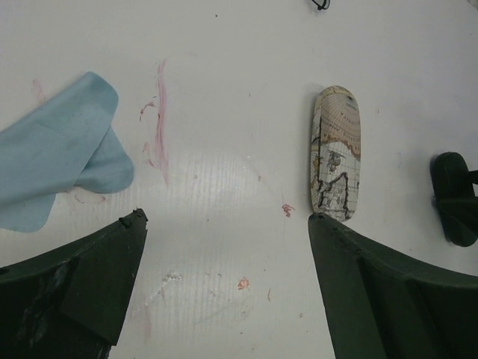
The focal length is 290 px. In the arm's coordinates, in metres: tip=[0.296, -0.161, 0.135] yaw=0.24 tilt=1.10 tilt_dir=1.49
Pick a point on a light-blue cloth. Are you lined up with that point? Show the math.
Light-blue cloth: at (63, 146)
Spot straight below the gripper: (160, 221)
Error right in the picture: about -0.076 m
Error up in the picture: about 0.055 m
Picture right, in the arm's axes = (cos(yaw), sin(yaw)) = (cos(0.24), sin(0.24)) = (0.971, 0.238)
Picture up, in the arm's axes = (-sin(yaw), cos(yaw)) = (-0.238, 0.971)
Move = error right * picture right + error up * picture up = -0.076 * (0.971, 0.238) + 0.055 * (-0.238, 0.971) = (-0.087, 0.035) m
Target = tip + move = (0.296, -0.161) + (-0.087, 0.035) = (0.209, -0.126) m
Length of the move = sqrt((-0.087)^2 + 0.035^2) = 0.094 m
Lined up (within 0.02 m)? 0.094 >= 0.02, so no
